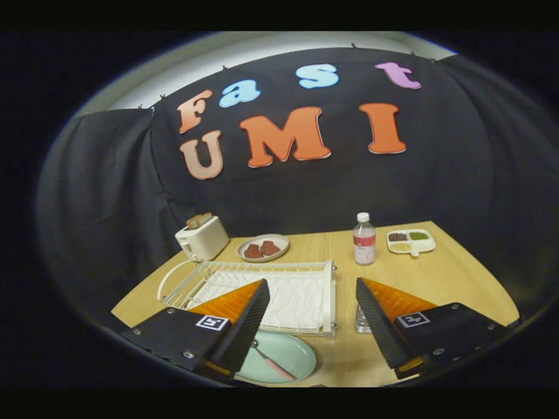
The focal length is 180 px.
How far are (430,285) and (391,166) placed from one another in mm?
436

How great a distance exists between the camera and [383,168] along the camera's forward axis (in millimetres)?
545

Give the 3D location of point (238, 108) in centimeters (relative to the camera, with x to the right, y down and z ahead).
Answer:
(-18.3, -42.1, 63.7)

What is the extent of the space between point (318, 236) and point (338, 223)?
93 mm

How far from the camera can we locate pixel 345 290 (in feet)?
1.212

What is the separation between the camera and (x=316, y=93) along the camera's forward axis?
0.534 metres

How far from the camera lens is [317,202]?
0.661 m

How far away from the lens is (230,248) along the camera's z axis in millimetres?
699

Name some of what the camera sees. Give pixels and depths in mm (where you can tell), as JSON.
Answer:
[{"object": "reddish striped handle", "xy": [270, 362], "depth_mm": 212}, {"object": "cream toaster", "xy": [201, 238], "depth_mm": 600}, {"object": "small clear container", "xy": [361, 320]}, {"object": "white wire dish rack", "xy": [289, 290]}]

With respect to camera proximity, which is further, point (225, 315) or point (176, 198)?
point (176, 198)

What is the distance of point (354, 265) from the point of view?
0.443 meters

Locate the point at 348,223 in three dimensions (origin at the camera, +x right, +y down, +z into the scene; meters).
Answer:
(0.264, 0.052, 0.643)

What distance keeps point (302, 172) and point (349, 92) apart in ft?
1.194

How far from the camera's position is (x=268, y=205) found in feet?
2.394

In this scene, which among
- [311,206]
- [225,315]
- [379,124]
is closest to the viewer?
[225,315]

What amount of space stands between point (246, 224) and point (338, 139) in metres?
0.526

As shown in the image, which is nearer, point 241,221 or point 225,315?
point 225,315

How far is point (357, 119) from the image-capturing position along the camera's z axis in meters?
0.520
